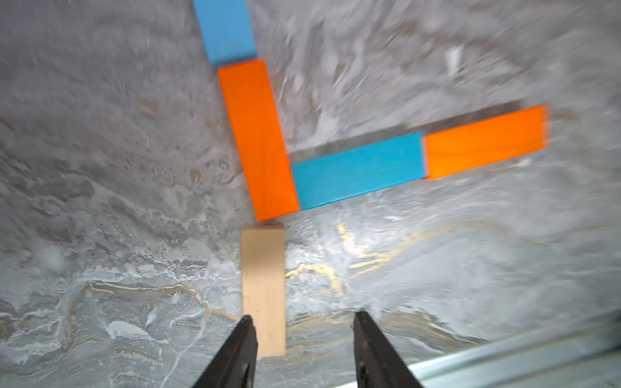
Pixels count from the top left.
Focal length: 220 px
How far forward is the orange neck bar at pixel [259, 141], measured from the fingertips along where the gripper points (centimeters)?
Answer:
6.8 cm.
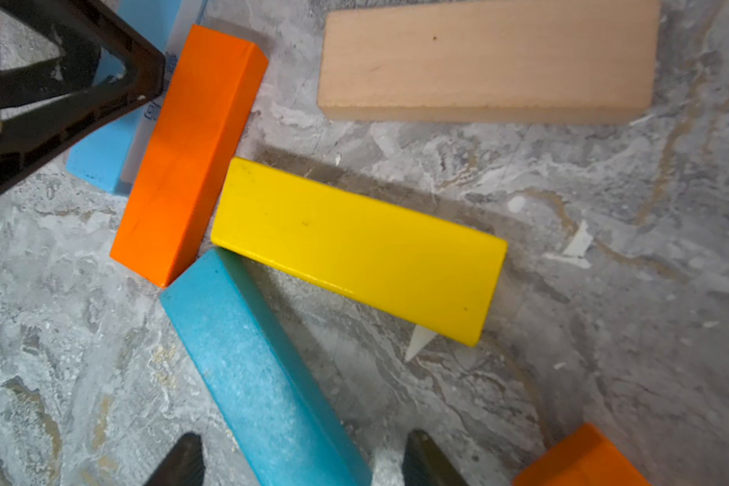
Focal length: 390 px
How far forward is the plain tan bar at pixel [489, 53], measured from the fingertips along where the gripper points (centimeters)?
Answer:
6.0 cm.
